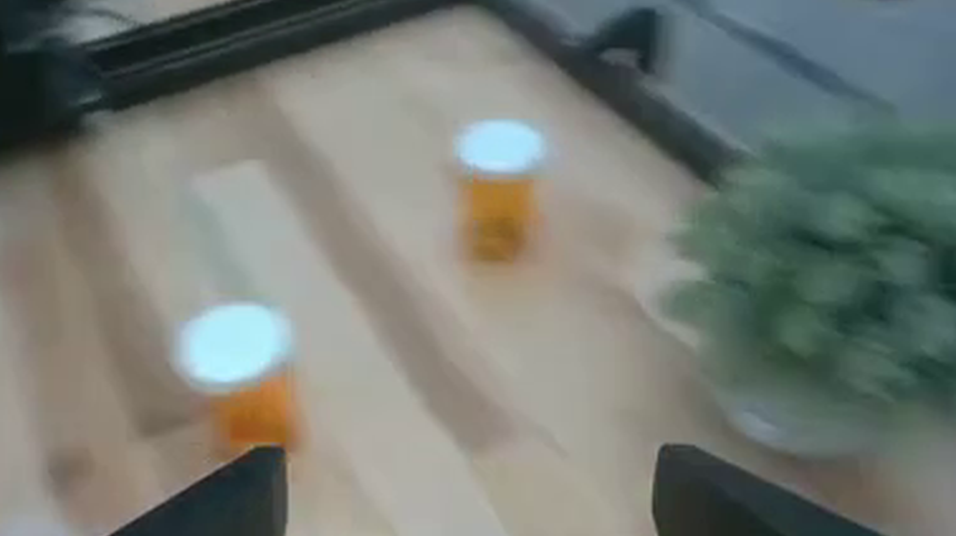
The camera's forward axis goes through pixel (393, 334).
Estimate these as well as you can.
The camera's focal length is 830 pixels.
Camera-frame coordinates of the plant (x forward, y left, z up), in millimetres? (275, -166, 30)
